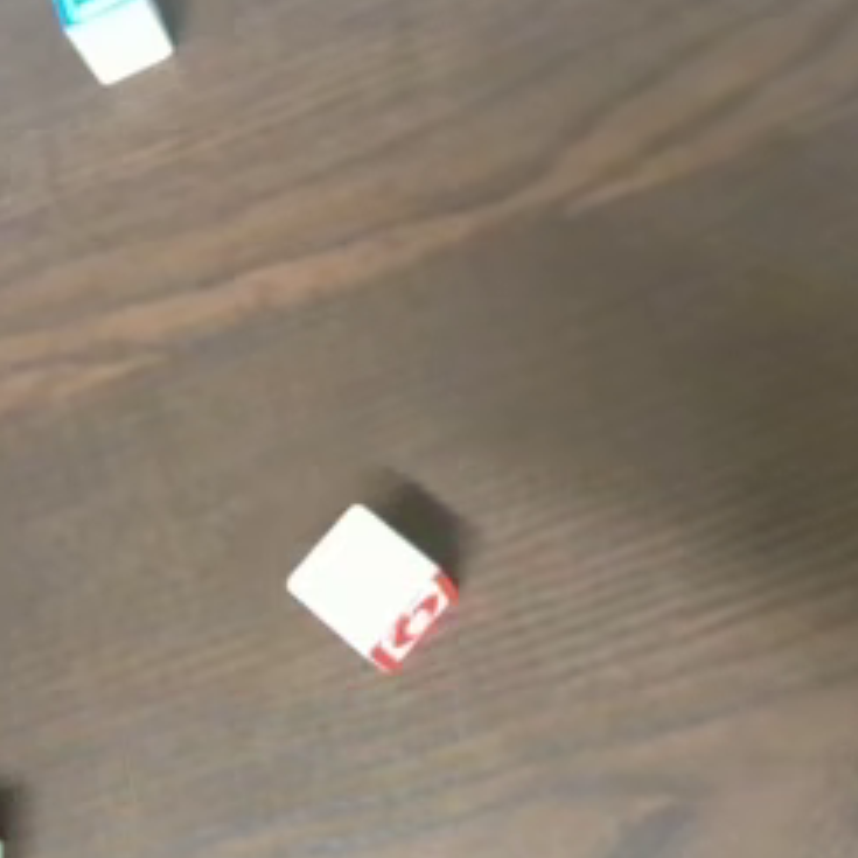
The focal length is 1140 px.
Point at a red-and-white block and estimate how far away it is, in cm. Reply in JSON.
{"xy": [369, 583], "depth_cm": 30.0}
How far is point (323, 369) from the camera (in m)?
0.36
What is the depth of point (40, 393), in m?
0.38
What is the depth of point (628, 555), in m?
0.32
